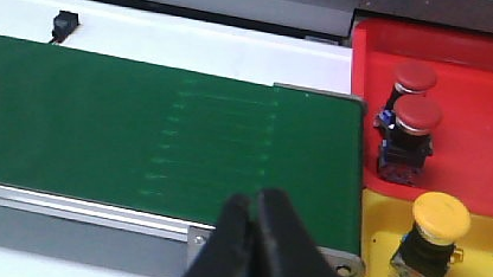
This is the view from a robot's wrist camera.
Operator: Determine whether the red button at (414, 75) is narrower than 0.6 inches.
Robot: no
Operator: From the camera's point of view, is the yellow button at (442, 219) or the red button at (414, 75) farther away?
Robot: the red button
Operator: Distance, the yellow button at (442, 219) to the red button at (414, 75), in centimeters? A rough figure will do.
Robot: 15 centimeters
